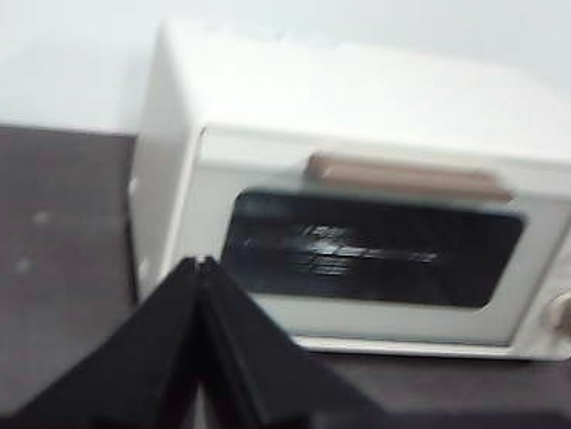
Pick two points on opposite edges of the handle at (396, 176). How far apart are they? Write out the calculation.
Physical size ≈ 13.6 cm
Edge pixels: (307, 166), (510, 190)
Apparent size = √((510 - 307)² + (190 - 166)²) = 204 px
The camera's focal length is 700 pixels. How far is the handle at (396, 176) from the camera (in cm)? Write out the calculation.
Distance = focal length · physical size / apparent size = 700 · 13.6 / 204 = 46.7 cm
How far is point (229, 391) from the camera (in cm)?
8.9
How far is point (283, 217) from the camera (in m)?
0.478
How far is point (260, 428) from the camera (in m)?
0.074
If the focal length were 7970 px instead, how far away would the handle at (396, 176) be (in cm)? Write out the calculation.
Distance = focal length · physical size / apparent size = 7970 · 13.6 / 204 = 531.3 cm
